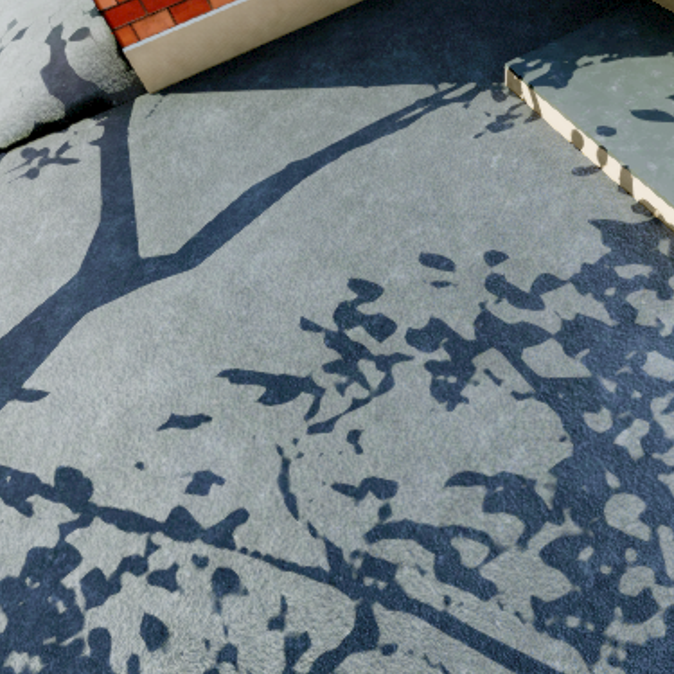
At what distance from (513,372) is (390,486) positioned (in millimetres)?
679

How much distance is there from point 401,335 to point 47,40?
3519 millimetres

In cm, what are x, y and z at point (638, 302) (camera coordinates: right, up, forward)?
(132, 15, 236)

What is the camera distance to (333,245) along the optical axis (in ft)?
9.64

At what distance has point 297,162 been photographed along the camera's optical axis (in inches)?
130

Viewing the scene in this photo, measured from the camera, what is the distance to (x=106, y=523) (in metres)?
2.50

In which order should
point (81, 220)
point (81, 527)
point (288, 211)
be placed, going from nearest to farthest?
1. point (81, 527)
2. point (288, 211)
3. point (81, 220)

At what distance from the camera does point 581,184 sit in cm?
274

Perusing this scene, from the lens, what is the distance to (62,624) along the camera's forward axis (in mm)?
2347

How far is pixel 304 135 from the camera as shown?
3.42m

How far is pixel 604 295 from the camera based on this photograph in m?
2.42

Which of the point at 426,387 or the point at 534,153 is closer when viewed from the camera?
the point at 426,387

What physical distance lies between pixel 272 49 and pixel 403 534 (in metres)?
3.36

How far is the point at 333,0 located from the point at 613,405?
11.1 feet

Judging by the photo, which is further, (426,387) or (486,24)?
(486,24)

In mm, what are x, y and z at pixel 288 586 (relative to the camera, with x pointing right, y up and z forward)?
(-159, -890, 2190)

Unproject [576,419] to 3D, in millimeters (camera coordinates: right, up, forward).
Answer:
(945, -320, 2196)

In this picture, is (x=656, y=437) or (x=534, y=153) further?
(x=534, y=153)

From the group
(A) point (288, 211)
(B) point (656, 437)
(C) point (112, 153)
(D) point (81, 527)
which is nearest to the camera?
(B) point (656, 437)

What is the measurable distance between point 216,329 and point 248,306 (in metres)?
0.19

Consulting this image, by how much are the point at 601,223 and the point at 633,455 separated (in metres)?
1.13

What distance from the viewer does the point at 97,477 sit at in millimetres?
2617

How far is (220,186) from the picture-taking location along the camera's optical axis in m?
3.37
